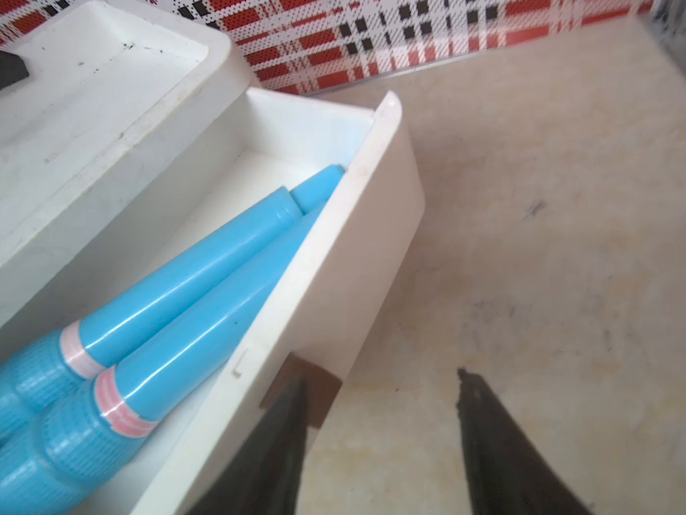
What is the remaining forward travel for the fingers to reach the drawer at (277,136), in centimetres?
17 centimetres along the approach axis.
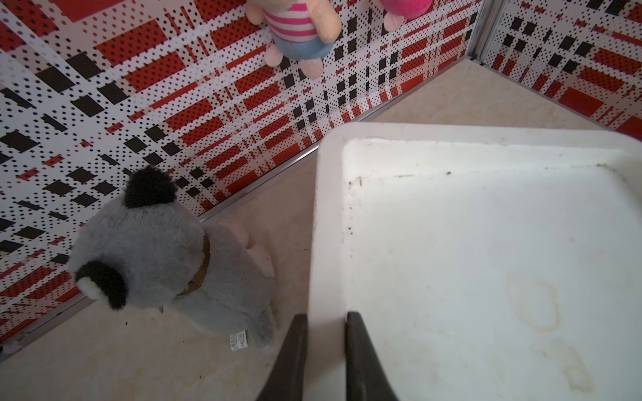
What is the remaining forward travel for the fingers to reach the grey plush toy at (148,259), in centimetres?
10 centimetres along the approach axis.
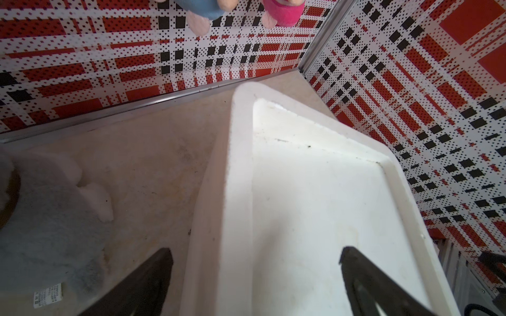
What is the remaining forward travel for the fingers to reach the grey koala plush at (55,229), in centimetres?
7 centimetres along the approach axis.
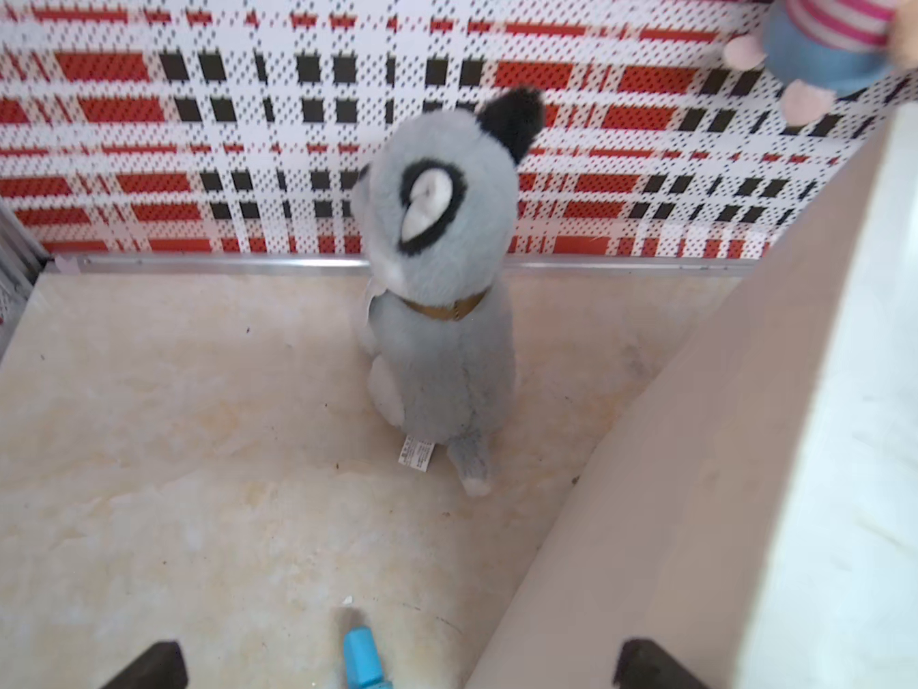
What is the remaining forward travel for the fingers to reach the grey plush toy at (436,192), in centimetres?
20 centimetres along the approach axis.
